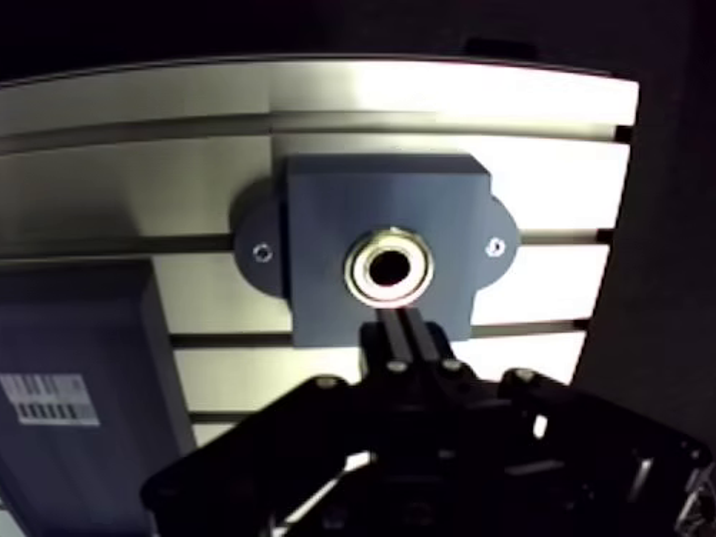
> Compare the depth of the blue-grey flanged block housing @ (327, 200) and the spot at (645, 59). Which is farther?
Looks like the spot at (645, 59).
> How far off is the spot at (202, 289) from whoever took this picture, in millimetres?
The spot at (202, 289) sits about 232 millimetres away.
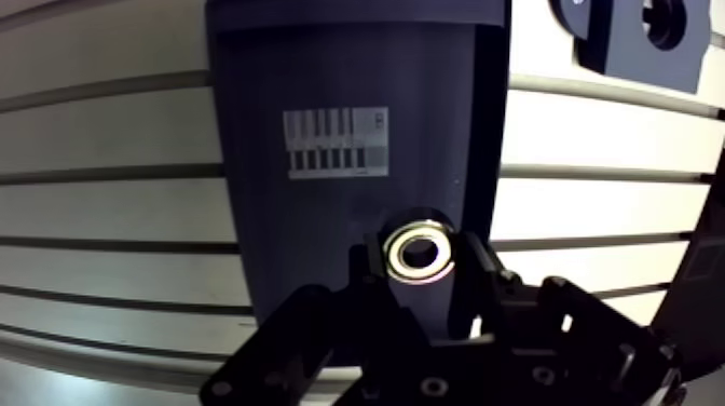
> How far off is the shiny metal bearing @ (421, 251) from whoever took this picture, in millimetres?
The shiny metal bearing @ (421, 251) sits about 182 millimetres away.
